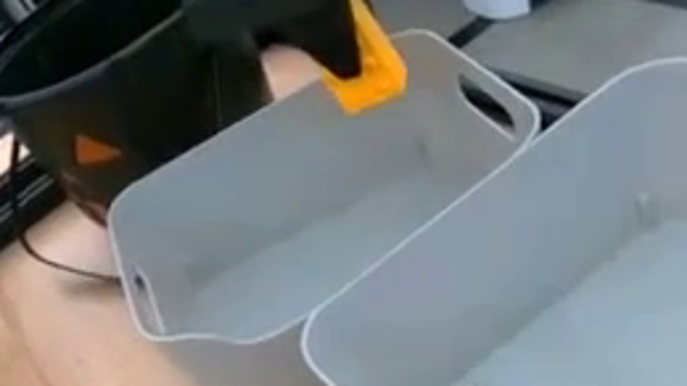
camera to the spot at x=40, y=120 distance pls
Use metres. 0.47 metres from the camera.
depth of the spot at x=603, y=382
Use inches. Somewhere near 14 inches.
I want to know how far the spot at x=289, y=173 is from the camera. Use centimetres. Depth: 49 centimetres.
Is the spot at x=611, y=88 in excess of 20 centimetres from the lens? Yep.
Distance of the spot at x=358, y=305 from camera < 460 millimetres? Yep.
